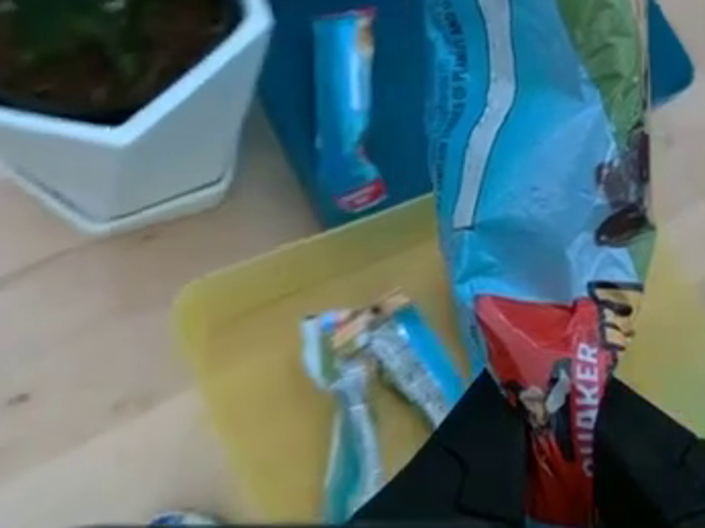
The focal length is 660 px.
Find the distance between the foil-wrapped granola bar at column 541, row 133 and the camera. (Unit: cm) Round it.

The foil-wrapped granola bar at column 541, row 133 appears at a camera distance of 8 cm.

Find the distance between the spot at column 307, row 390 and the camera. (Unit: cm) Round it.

The spot at column 307, row 390 appears at a camera distance of 36 cm.

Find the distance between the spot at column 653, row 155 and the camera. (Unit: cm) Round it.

The spot at column 653, row 155 appears at a camera distance of 44 cm.

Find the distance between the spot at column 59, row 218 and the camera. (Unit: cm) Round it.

The spot at column 59, row 218 appears at a camera distance of 37 cm.

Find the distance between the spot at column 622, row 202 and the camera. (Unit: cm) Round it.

The spot at column 622, row 202 appears at a camera distance of 8 cm.

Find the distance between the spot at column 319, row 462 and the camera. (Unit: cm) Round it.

The spot at column 319, row 462 appears at a camera distance of 35 cm.

